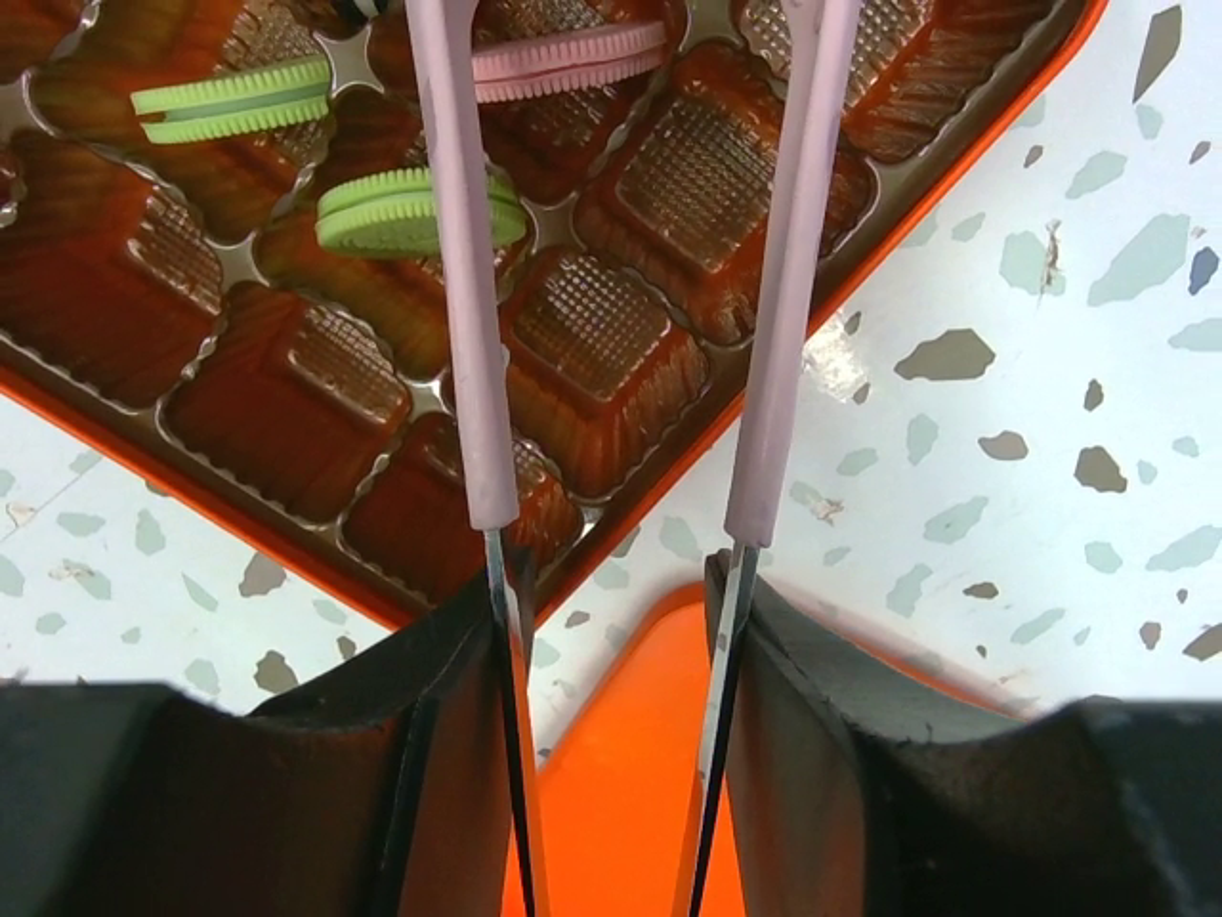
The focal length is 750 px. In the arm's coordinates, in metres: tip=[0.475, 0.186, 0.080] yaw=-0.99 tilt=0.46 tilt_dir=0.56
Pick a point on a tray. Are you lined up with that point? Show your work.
Tray: pixel (264, 373)
Going straight down, the gripper lands at: (618, 540)
Error right in the picture ≈ -0.089 m
Error up in the picture ≈ 0.023 m
Picture right, in the arm's axes = (cos(yaw), sin(yaw)) = (cos(-0.99), sin(-0.99)) = (0.549, -0.836)
Picture up, in the arm's axes = (-sin(yaw), cos(yaw)) = (0.836, 0.549)
Move = error right * picture right + error up * picture up = -0.089 * (0.549, -0.836) + 0.023 * (0.836, 0.549) = (-0.030, 0.087) m
Target = tip + move = (0.475, 0.186) + (-0.030, 0.087) = (0.445, 0.273) m
Length of the move = sqrt((-0.030)^2 + 0.087^2) = 0.092 m
Lined up (within 0.02 m)? 0.092 >= 0.02, so no
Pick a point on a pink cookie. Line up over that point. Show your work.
Pink cookie: pixel (566, 62)
Going straight down, the gripper lands at: (618, 540)
Error right in the picture ≈ -0.008 m
Error up in the picture ≈ 0.089 m
Picture right, in the arm's axes = (cos(yaw), sin(yaw)) = (cos(-0.99), sin(-0.99)) = (0.549, -0.836)
Picture up, in the arm's axes = (-sin(yaw), cos(yaw)) = (0.836, 0.549)
Move = error right * picture right + error up * picture up = -0.008 * (0.549, -0.836) + 0.089 * (0.836, 0.549) = (0.070, 0.056) m
Target = tip + move = (0.475, 0.186) + (0.070, 0.056) = (0.545, 0.242) m
Length of the move = sqrt(0.070^2 + 0.056^2) = 0.090 m
Lined up before the move (within 0.02 m)? 0.090 >= 0.02, so no
